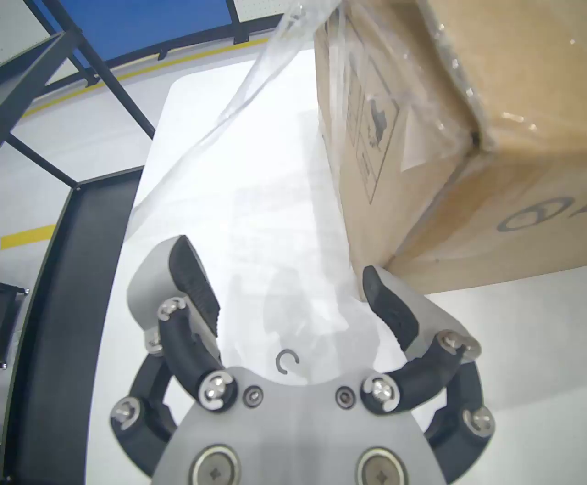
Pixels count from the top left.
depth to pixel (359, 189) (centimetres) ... 13.1
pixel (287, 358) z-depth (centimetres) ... 17.1
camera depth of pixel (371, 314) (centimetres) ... 17.4
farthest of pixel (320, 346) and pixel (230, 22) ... pixel (230, 22)
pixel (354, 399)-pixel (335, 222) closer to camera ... pixel (354, 399)
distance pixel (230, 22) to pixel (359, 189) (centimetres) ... 244.2
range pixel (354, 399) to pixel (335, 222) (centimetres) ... 17.0
